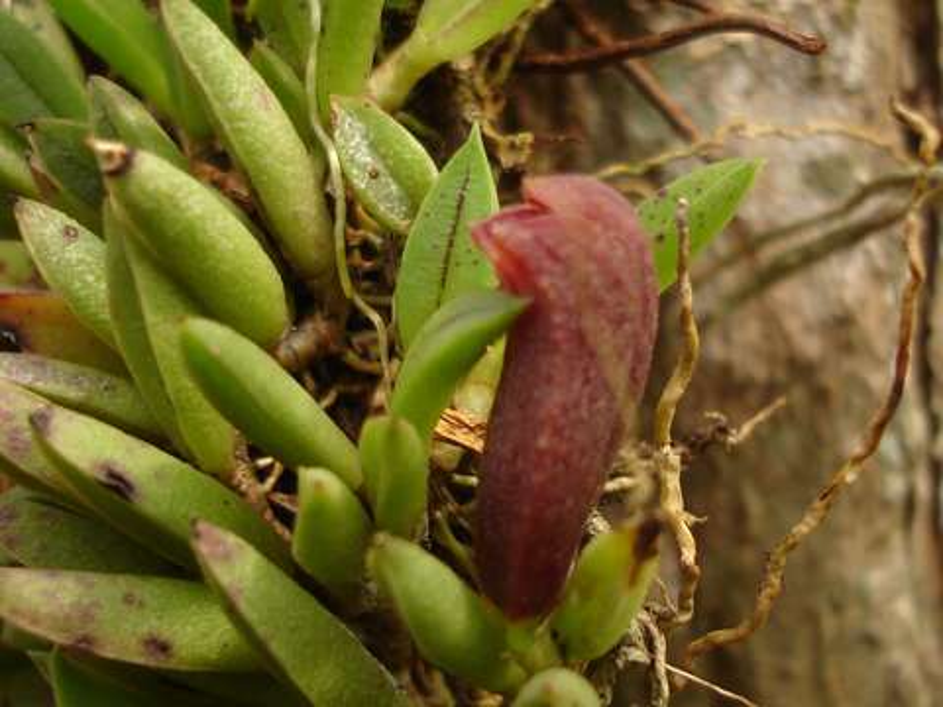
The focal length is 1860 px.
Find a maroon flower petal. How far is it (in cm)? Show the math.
Location: (558, 378)
Edges: (519, 617), (590, 181)
Span in the image = √((590 - 519)² + (617 - 181)²) = 442 px
Physical span ≈ 1.8 cm
Distance = focal length × physical span / span in the image = 1860 × 1.8 / 442 = 7.6 cm
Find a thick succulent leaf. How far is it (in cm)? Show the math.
Location: (144, 486)
Edges: (30, 421), (285, 560)
Span in the image = √((285 - 30)² + (560 - 421)²) = 290 px
Physical span ≈ 1.2 cm
Distance = focal length × physical span / span in the image = 1860 × 1.2 / 290 = 7.7 cm
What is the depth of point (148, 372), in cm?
8.0
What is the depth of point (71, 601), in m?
0.077
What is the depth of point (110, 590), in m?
0.078
